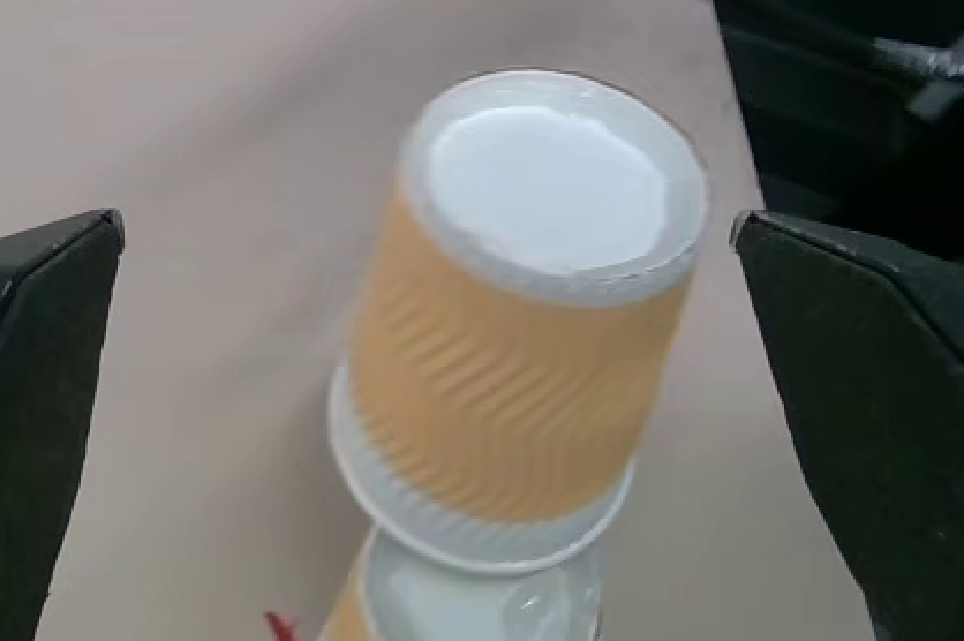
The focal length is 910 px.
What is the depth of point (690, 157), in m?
0.156
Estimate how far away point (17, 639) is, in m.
0.071
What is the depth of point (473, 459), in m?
0.165
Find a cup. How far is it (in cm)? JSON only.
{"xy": [536, 257], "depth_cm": 14.1}
